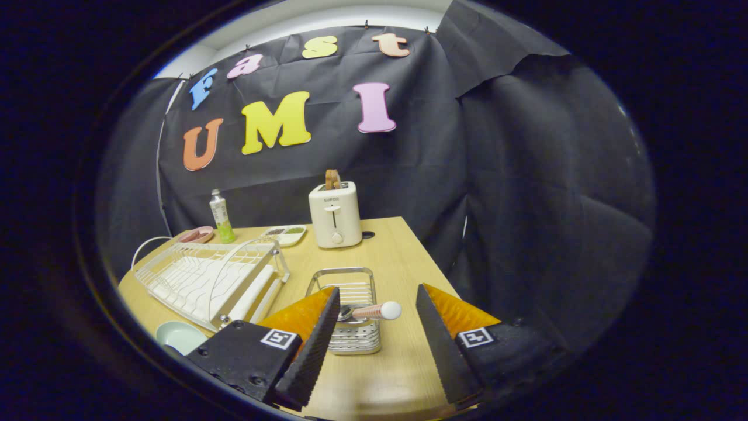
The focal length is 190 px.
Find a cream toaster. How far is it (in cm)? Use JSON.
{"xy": [335, 215], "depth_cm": 44.7}
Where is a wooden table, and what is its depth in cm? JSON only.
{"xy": [397, 257], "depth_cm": 41.8}
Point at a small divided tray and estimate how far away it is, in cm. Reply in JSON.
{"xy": [285, 234], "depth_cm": 56.7}
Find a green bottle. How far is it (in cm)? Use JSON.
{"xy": [221, 217], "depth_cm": 47.7}
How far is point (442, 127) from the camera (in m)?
0.769
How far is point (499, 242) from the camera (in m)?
0.619
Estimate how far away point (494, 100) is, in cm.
47.5
